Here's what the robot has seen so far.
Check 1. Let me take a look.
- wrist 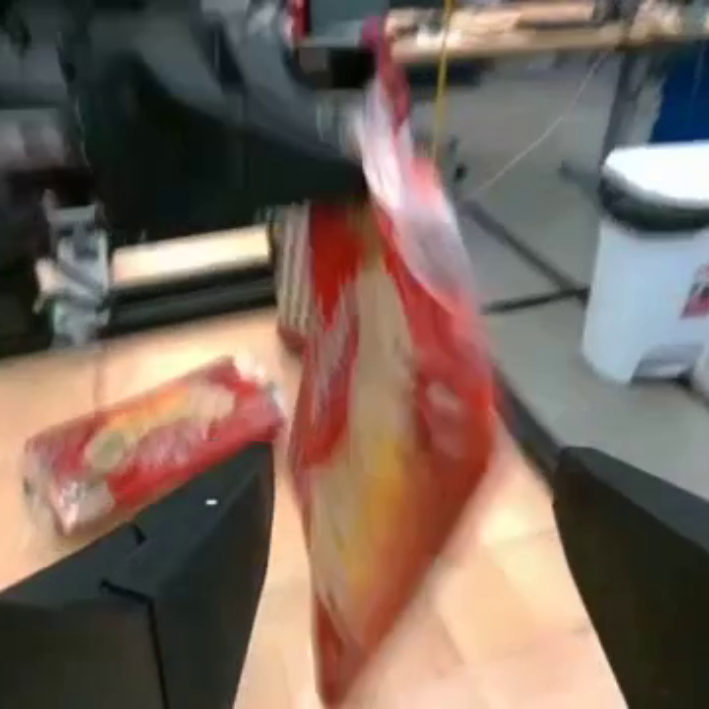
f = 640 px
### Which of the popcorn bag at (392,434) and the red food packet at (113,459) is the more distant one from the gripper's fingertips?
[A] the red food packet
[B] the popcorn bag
A

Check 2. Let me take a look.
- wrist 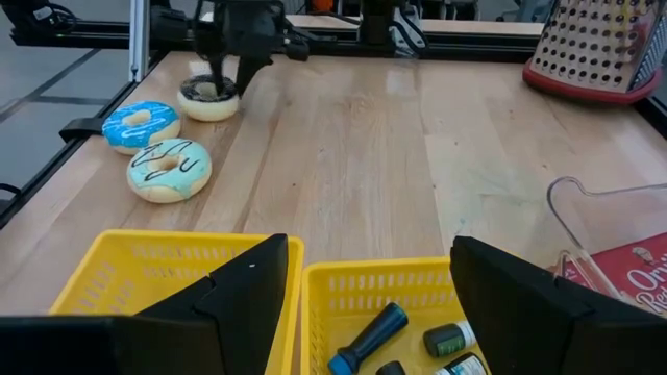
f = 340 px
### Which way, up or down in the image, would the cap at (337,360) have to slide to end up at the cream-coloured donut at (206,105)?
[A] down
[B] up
B

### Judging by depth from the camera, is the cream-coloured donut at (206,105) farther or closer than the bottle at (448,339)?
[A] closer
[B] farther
B

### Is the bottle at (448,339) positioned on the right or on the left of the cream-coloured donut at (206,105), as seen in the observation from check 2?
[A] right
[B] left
A

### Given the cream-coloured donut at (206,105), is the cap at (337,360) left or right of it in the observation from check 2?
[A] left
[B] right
B

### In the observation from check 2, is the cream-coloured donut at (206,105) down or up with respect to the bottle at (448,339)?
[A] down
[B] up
B

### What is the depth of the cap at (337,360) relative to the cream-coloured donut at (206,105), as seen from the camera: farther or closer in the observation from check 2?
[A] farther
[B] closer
B

